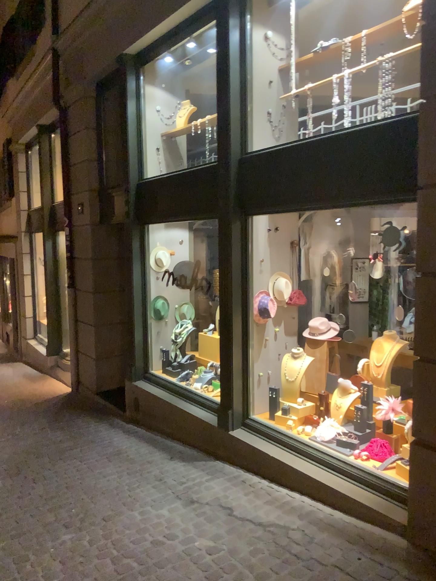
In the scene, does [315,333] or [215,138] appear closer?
[215,138]

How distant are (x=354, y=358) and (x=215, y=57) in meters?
3.02

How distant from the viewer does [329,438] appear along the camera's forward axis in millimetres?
3748

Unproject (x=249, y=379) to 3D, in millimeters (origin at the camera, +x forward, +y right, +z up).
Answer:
(4426, 299, -867)

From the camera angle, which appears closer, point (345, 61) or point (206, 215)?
point (345, 61)

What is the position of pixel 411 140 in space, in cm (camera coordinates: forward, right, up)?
(282, 113, 84)

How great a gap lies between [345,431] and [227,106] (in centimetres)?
282

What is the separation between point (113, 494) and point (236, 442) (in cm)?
109

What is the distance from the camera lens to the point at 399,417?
386cm

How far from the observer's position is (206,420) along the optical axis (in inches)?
181

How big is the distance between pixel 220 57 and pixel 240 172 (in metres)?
0.97

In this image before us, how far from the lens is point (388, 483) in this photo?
319 cm

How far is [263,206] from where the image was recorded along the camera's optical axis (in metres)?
3.92

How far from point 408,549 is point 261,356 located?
205cm

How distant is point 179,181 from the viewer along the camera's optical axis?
16.0ft

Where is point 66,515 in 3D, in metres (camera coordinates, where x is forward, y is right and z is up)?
(3.43, -1.07, -1.64)

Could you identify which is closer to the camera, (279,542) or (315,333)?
(279,542)

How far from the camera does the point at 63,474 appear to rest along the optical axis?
4141 mm

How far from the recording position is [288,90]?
166 inches

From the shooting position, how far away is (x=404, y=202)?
9.73ft

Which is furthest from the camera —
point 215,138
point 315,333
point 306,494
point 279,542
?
point 315,333

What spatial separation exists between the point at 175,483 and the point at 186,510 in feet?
1.53

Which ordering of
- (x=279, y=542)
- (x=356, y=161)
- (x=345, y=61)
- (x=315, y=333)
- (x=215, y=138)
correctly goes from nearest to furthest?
1. (x=279, y=542)
2. (x=356, y=161)
3. (x=345, y=61)
4. (x=215, y=138)
5. (x=315, y=333)
